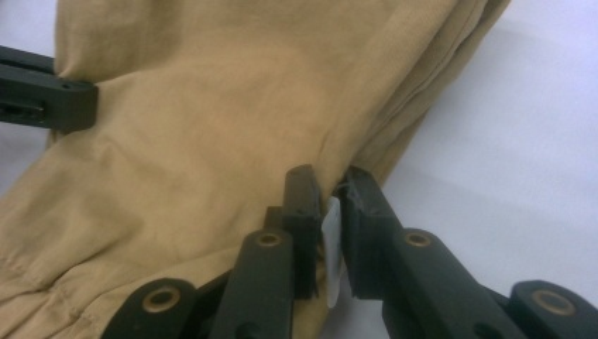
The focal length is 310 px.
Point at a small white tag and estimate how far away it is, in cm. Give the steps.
Location: (333, 247)
Edges: (330, 198), (335, 305)
Size in pixels = √((335 - 330)² + (305 - 198)²) = 107 px
Physical size ≈ 3.0 cm
Depth = focal length · physical size / size in pixels = 310 · 3.0 / 107 = 8.7 cm
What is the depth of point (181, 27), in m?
0.13
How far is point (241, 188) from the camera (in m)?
0.10
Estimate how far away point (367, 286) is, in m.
0.07
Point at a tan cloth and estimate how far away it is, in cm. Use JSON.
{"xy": [212, 120], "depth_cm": 11.2}
